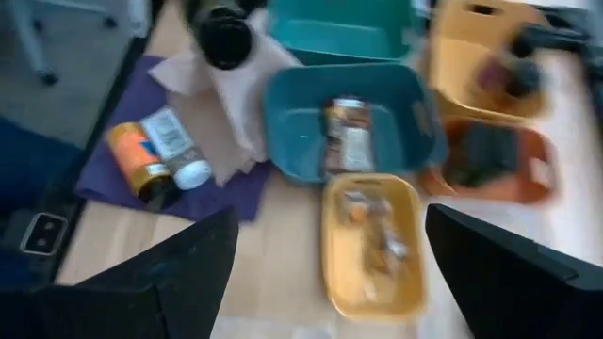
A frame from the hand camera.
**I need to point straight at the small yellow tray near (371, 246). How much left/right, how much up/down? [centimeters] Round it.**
Right 8 cm and down 17 cm

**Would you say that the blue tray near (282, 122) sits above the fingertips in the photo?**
Yes

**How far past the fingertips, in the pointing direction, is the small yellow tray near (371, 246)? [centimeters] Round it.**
About 23 cm

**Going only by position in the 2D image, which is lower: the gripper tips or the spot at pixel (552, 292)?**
The spot at pixel (552, 292)

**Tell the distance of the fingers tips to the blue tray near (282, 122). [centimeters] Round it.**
About 34 cm

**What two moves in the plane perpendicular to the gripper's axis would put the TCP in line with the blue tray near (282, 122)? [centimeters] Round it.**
Left 4 cm and down 4 cm

